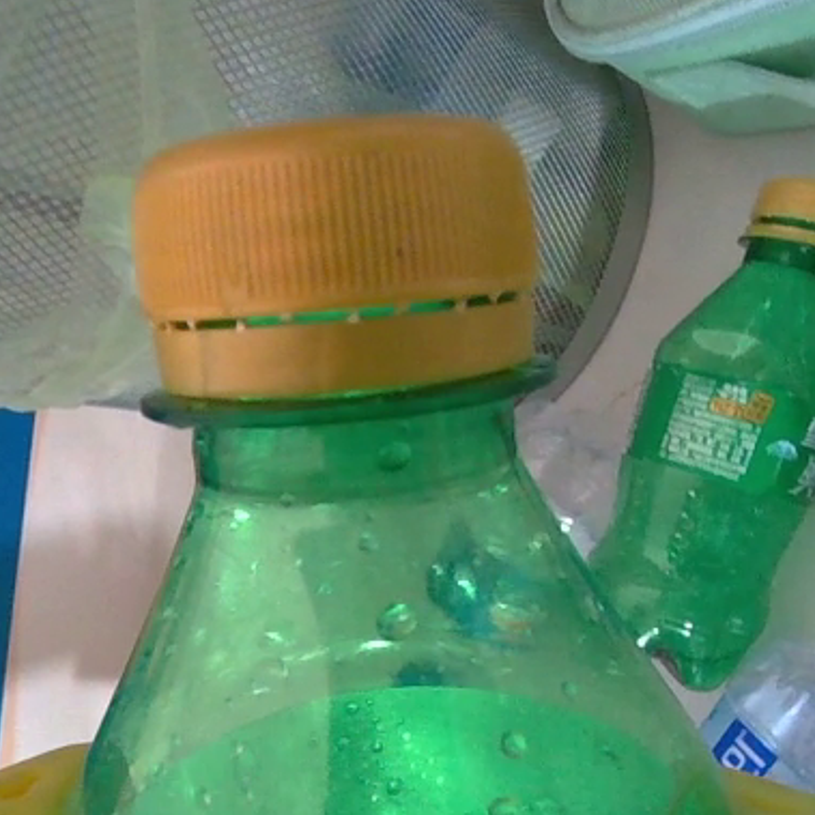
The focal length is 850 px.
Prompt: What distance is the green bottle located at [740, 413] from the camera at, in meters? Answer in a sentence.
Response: The camera is separated from the green bottle located at [740, 413] by 0.249 m.

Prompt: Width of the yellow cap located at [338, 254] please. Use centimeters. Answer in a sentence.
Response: From the image, the width of the yellow cap located at [338, 254] is estimated at 1.8 cm.

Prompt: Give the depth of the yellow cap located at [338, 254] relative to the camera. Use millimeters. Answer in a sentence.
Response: The estimated depth of the yellow cap located at [338, 254] from the camera is 57 mm.

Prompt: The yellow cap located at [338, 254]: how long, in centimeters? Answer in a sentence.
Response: The longest visible dimension of the yellow cap located at [338, 254] is 3.0 cm.

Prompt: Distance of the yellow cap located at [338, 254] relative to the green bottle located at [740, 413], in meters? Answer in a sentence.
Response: The 3D distance between the green bottle located at [740, 413] and the yellow cap located at [338, 254] comes to 0.220 m.

